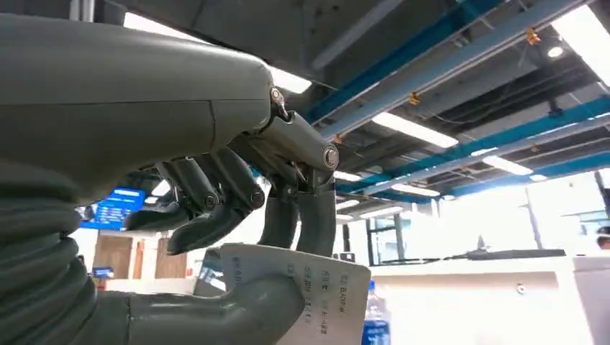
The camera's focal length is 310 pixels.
Query: Would you say point (471, 44) lies more than 10 feet from where the camera is?
Result: no
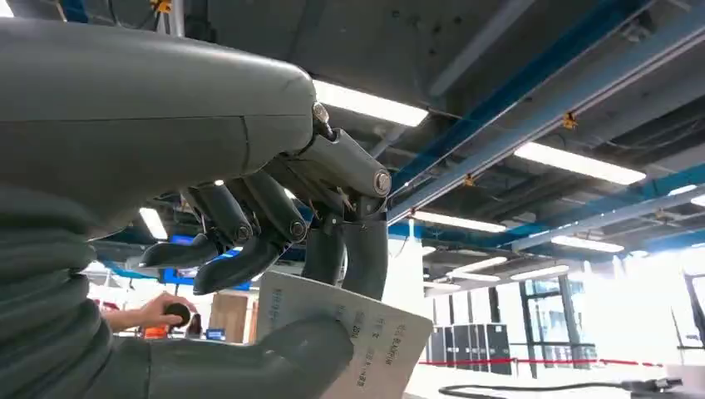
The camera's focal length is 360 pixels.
Query: Would you say point (647, 54) lies more than 3 feet from where the camera is?
Result: yes
